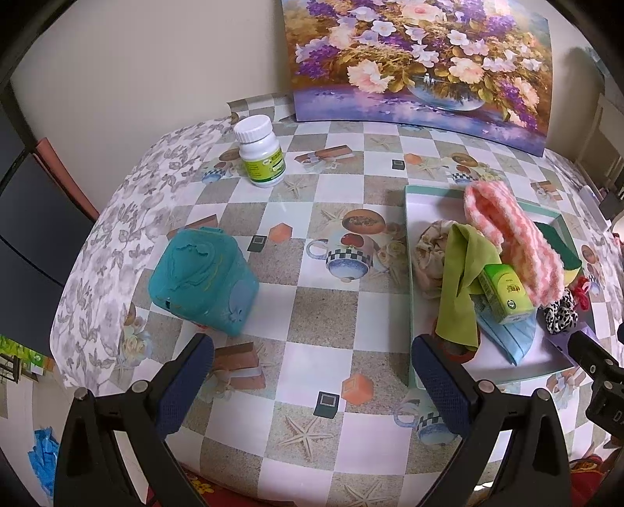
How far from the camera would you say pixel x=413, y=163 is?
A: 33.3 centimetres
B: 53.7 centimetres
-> A
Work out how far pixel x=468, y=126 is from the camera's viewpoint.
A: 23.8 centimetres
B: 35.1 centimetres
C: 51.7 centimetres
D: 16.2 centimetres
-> B
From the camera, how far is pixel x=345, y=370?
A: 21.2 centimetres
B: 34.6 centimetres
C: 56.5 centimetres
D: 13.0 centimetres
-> A
